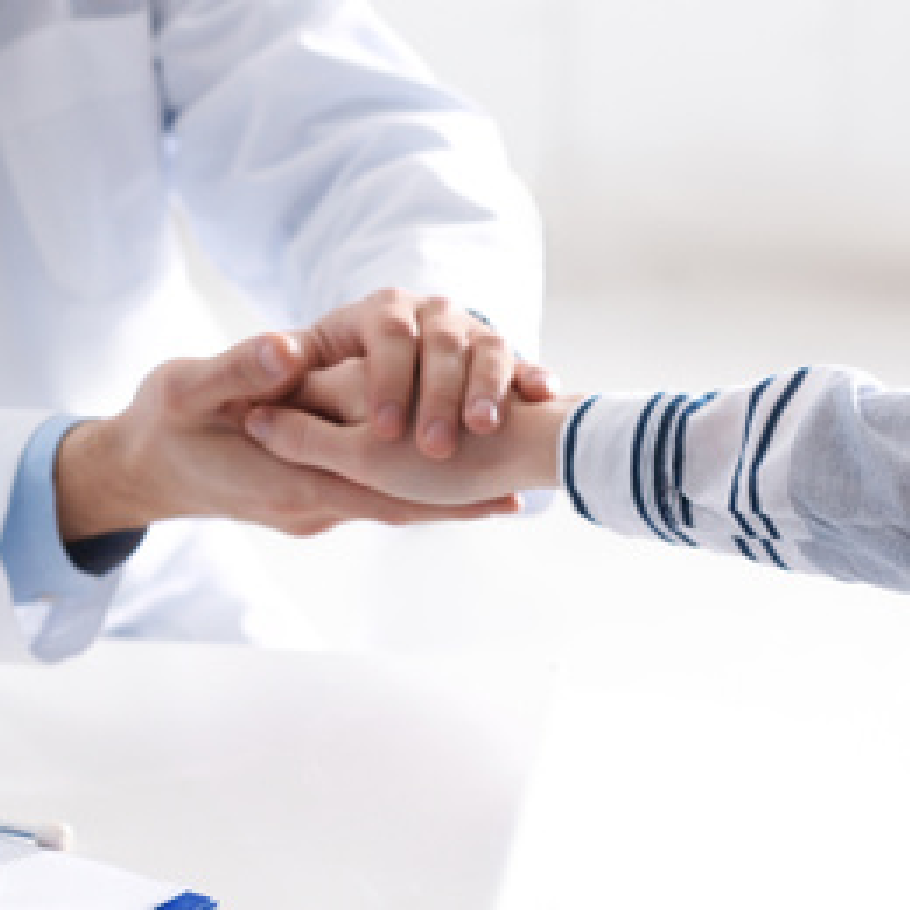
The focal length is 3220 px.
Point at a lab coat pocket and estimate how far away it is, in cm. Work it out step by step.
Pixel: (85, 148)
Edge pixels: (64, 22), (106, 299)
Size in the image = √((106 - 64)² + (299 - 22)²) = 280 px
True size ≈ 16.3 cm
Depth = focal length × true size / size in the image = 3220 × 16.3 / 280 = 187.4 cm
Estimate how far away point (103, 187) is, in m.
1.897
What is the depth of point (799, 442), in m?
1.299
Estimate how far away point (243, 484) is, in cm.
156.7
